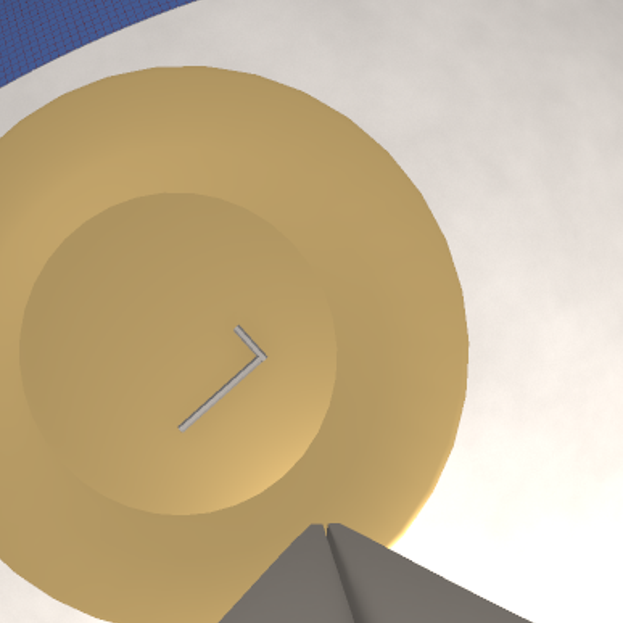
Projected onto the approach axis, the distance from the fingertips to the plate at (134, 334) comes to ten centimetres.
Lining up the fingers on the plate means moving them seven centimetres to the left and four centimetres up.
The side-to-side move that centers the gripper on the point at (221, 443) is three centimetres to the left.
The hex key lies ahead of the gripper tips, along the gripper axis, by ten centimetres.
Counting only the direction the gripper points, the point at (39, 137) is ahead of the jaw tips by nine centimetres.
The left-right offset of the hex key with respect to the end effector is three centimetres to the left.
